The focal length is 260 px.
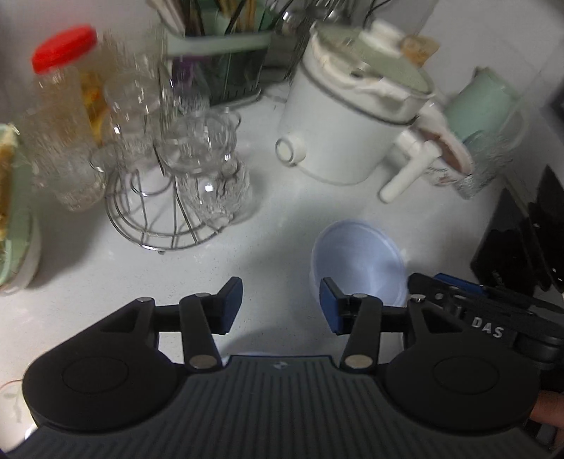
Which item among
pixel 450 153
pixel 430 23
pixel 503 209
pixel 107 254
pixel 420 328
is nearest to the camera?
pixel 420 328

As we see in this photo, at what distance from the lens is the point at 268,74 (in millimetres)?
484

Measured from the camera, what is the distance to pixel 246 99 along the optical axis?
40.0 cm

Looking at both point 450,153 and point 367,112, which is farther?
point 450,153

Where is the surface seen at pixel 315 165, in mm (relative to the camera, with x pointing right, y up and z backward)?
(44, 76, -348)

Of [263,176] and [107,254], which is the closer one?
[107,254]

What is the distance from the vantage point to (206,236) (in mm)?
284

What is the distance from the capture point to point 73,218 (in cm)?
24.4

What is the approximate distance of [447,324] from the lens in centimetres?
7.5

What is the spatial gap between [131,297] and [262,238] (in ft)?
0.52

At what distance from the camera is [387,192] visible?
35.0 centimetres

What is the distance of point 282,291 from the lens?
27.6 centimetres

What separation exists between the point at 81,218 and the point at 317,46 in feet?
1.09

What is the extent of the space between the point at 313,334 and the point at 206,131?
219 mm

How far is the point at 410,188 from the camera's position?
42.5 cm

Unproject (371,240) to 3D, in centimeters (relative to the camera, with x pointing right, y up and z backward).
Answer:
(10.5, -2.1, -30.3)

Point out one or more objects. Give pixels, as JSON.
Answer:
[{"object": "wire rack", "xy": [159, 212]}]

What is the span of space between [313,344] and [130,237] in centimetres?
22.6
